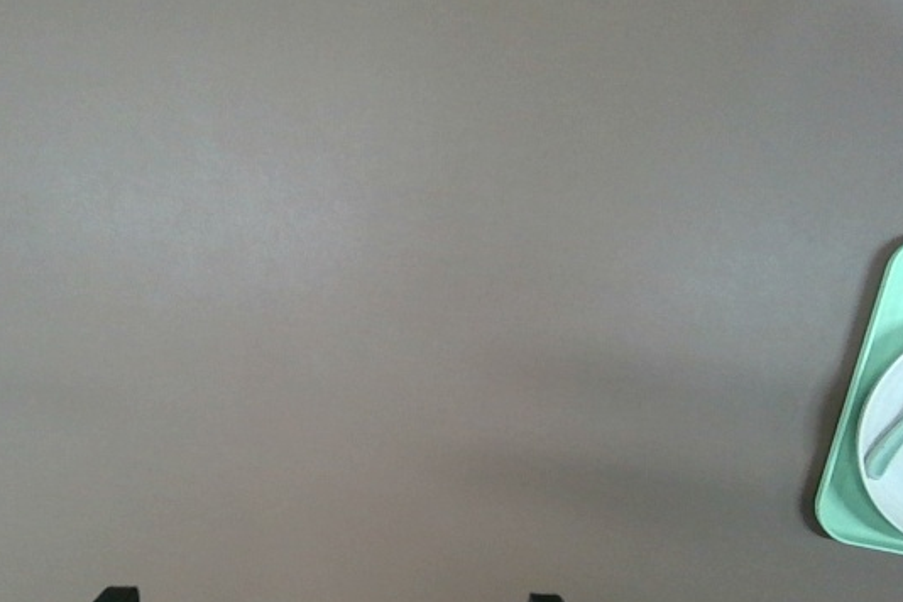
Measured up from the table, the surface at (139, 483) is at 0.0 centimeters.
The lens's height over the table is 56.6 centimeters.
